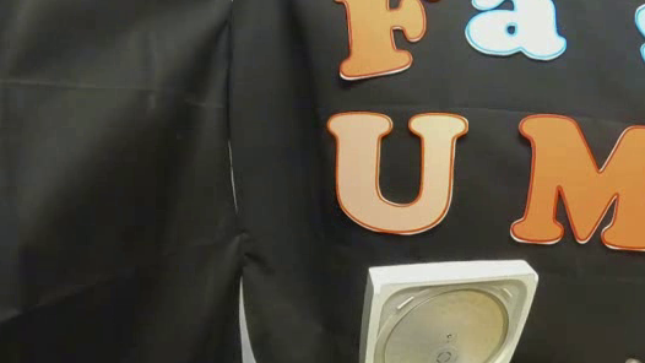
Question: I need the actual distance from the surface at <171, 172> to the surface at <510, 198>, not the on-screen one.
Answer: 76 centimeters

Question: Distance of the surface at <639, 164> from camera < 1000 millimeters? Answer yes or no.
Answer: Yes

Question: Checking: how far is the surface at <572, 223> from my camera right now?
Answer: 71 centimeters

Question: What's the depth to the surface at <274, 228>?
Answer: 104 centimeters

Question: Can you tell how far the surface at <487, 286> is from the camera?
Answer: 44 centimeters

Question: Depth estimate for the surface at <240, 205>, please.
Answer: 106 centimeters

